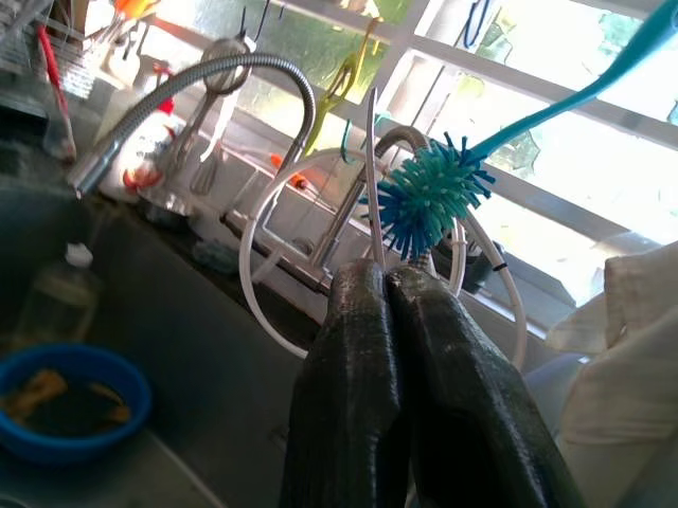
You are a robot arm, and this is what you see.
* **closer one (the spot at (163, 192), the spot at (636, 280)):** The spot at (636, 280).
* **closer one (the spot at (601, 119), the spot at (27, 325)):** The spot at (601, 119).
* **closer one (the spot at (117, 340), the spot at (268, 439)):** The spot at (268, 439).
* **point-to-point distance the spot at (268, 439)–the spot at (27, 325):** 369mm.
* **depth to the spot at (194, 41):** 655mm.
